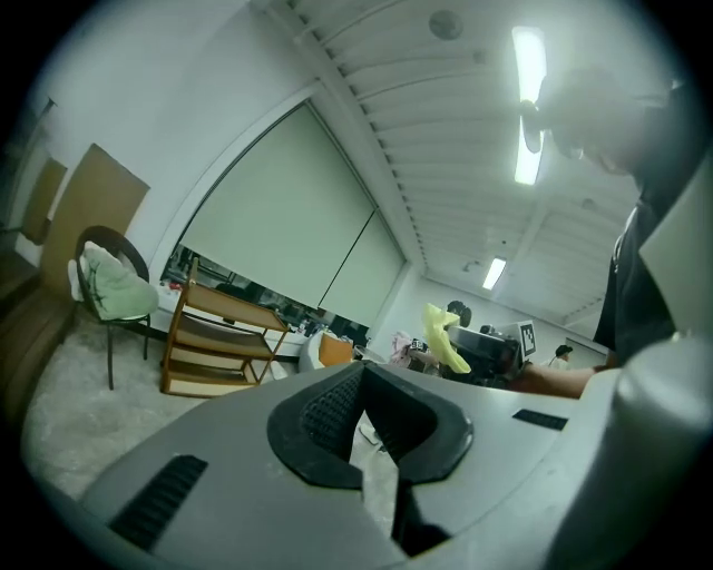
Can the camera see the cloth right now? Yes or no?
yes

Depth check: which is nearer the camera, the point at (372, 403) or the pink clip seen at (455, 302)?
no pink clip in this image

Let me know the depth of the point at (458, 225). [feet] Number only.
7.7

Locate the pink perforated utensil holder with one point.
not in this picture

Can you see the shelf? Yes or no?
yes

